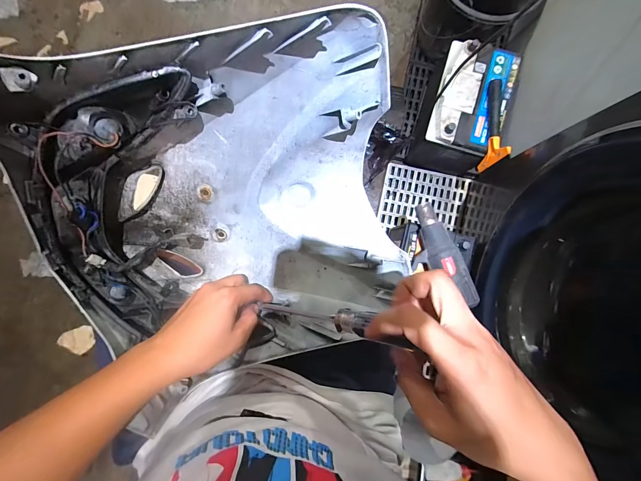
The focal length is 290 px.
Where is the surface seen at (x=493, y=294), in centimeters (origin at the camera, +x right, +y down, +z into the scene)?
(34.2, 10.6, 56.6)

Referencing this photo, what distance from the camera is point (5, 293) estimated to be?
888 millimetres

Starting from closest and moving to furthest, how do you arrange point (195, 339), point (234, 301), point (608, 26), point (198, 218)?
point (195, 339), point (234, 301), point (198, 218), point (608, 26)

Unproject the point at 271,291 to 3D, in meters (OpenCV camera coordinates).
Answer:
(-0.072, 0.075, 0.418)

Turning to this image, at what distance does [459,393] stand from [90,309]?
1.442 ft

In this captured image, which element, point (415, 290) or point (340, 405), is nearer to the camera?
point (415, 290)

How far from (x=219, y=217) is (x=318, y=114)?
206 mm

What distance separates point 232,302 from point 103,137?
0.700 ft

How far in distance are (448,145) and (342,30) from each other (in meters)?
0.514

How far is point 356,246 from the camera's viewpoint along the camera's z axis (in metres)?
0.375

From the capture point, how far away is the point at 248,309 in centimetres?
36.8

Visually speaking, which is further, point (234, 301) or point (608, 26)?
point (608, 26)

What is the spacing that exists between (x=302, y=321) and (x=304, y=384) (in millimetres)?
99

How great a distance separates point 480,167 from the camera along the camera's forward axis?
68.5 cm

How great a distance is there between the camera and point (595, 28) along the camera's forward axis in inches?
20.17

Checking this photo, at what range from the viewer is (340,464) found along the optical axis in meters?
0.327

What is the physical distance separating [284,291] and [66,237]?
0.935 feet

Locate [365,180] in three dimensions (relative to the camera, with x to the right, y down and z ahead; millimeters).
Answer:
(140, -188, 896)

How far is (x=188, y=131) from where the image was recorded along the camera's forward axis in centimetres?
35.2

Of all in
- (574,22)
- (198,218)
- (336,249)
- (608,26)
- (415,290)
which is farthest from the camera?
(574,22)

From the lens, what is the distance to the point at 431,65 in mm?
856

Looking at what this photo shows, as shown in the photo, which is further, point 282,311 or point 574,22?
point 574,22

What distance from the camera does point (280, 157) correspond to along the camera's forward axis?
0.355m
